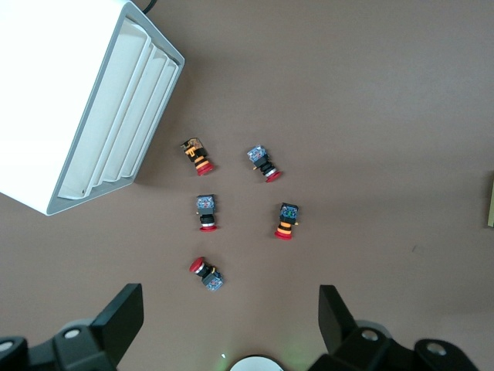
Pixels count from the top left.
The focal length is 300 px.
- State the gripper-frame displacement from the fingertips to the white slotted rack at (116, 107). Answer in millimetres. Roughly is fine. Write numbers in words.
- left one hundred eighty millimetres; up one hundred fifty-four millimetres; forward two hundred seventy-six millimetres
